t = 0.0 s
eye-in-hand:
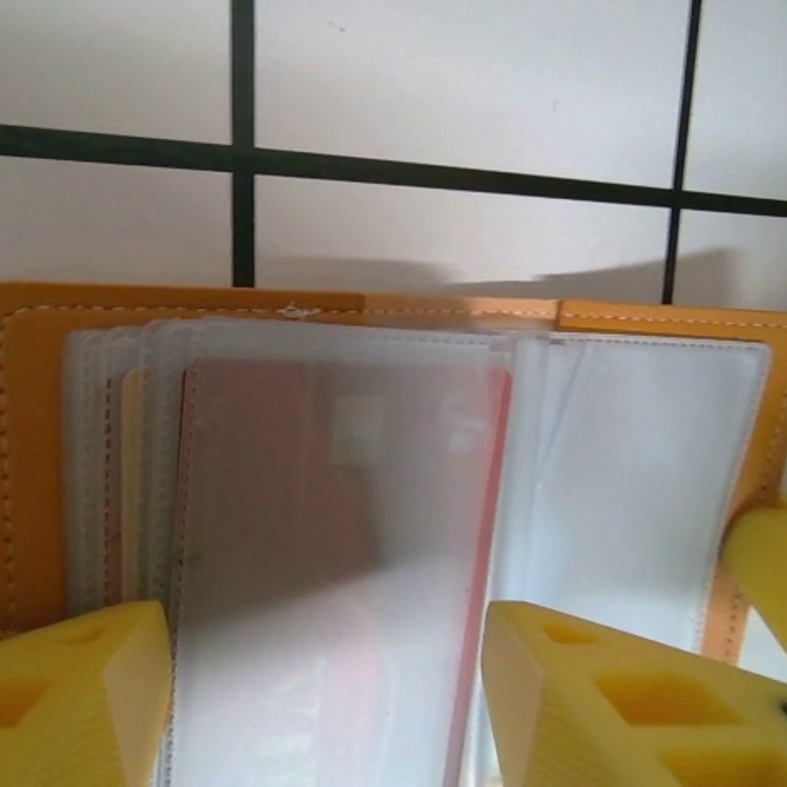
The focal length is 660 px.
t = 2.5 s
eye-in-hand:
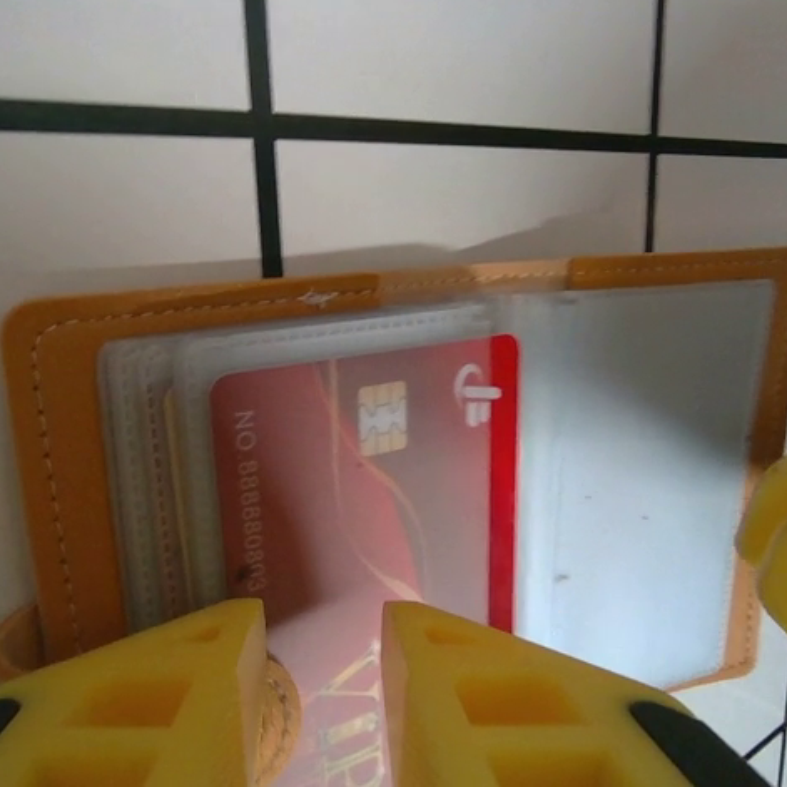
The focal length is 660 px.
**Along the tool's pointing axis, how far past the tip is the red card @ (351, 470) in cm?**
1.6 centimeters

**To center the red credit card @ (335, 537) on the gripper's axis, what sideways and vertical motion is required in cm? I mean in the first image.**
0.2 centimeters to the right, 0.9 centimeters up

